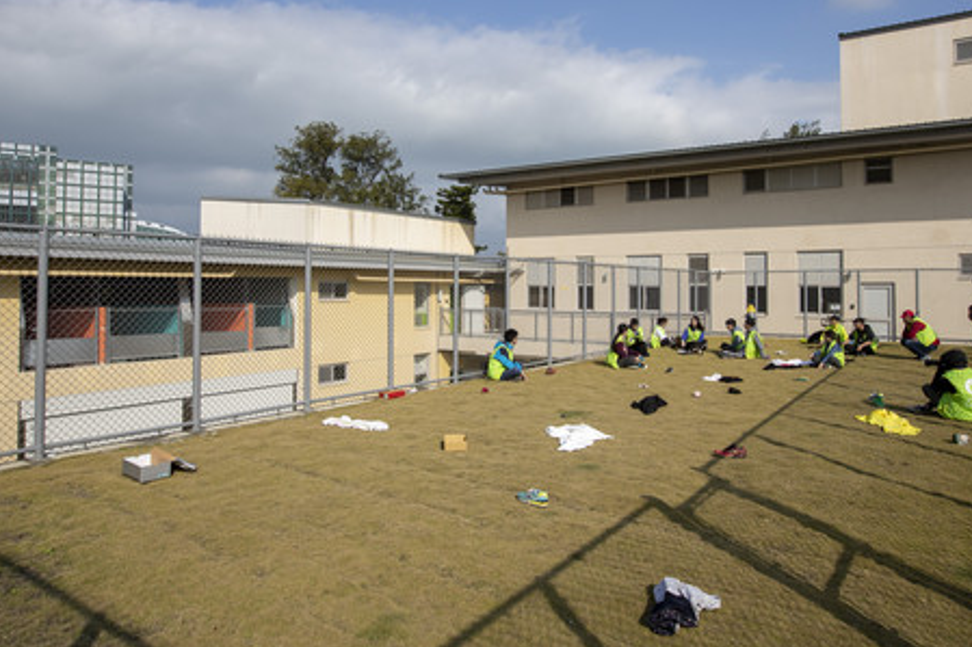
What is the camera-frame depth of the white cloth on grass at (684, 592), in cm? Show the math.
Opposite edges: (653, 587), (721, 606)
Real size across the line of sight ≈ 39.5 cm
Apparent size = sqrt((721 - 653)^2 + (606 - 587)^2) = 71 px
Focal length ≈ 650 px
Depth = focal length * real size / apparent size = 650 * 39.5 / 71 = 361.6 cm
